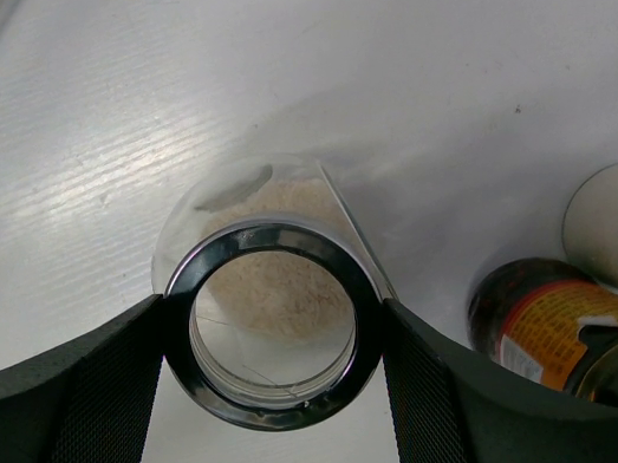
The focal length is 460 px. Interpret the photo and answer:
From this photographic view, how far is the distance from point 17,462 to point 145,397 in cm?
5.9

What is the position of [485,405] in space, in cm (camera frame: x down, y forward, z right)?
(2.6, 6.8, 2.6)

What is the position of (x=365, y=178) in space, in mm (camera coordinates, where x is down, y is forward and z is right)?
(-26, 230, 28)

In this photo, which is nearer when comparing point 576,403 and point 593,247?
point 576,403

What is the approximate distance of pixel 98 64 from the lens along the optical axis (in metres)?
0.222

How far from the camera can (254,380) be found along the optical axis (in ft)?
0.476

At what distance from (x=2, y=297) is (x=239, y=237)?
187 millimetres

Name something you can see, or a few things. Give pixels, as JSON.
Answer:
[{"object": "clear pale jar", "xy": [270, 301]}]

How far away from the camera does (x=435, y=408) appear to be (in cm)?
9.1

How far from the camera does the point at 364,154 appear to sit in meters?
0.228

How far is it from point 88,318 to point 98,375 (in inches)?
6.61

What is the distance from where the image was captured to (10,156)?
0.230 meters

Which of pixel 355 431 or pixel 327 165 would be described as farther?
pixel 355 431

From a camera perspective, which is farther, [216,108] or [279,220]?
[216,108]

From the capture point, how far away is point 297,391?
14.0 cm

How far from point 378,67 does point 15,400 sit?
0.201 metres

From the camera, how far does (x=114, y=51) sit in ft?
0.727

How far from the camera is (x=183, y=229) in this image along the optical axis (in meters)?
0.232
